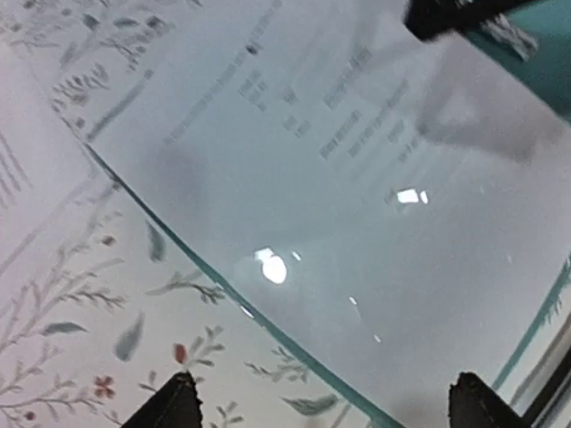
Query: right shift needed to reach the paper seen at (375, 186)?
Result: Yep.
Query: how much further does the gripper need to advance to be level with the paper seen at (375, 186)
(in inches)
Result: 6.7
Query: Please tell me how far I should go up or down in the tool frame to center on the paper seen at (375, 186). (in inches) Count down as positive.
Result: 1.1
